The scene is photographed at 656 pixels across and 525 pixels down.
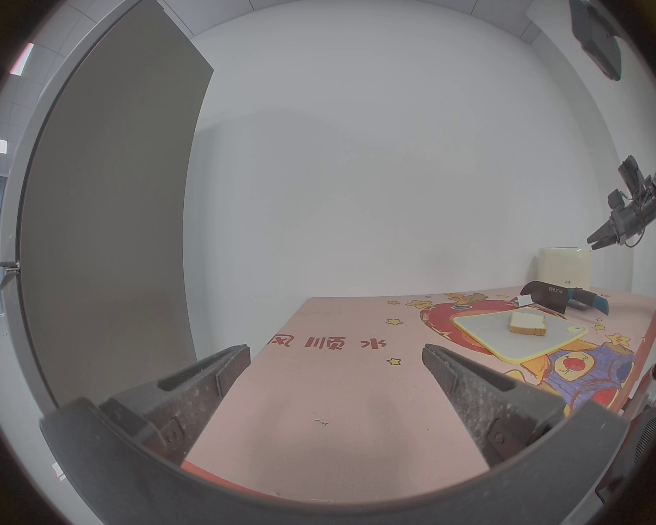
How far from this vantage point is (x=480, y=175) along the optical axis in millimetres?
541

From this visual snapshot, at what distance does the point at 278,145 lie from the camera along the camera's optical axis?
1.931 feet

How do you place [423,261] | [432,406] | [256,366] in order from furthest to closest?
[423,261], [256,366], [432,406]

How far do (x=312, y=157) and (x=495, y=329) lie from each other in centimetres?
70.3

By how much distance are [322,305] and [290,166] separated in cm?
47.5

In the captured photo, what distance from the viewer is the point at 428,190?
562mm

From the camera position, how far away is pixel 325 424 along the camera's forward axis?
0.429ft

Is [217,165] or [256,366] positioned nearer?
[256,366]

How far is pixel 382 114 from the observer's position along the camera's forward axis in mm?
561

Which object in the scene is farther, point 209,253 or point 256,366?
point 209,253

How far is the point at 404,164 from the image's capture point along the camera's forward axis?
563 millimetres

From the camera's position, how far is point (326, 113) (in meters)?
0.575

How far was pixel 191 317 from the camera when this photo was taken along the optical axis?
61.9cm

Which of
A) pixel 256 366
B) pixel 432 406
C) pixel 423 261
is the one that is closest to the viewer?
pixel 432 406

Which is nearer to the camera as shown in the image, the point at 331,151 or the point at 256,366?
the point at 256,366

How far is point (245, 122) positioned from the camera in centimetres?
59.5

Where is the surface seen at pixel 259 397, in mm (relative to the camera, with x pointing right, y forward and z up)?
(-72, 162, -141)

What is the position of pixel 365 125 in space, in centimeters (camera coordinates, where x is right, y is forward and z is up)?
(13.4, 56.7, 49.7)

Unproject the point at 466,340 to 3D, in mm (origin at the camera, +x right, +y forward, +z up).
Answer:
(241, 259, -137)

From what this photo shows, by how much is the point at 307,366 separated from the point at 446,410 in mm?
172

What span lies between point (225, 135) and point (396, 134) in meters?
0.675

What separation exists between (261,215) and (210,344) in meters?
0.532

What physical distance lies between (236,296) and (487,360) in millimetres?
688
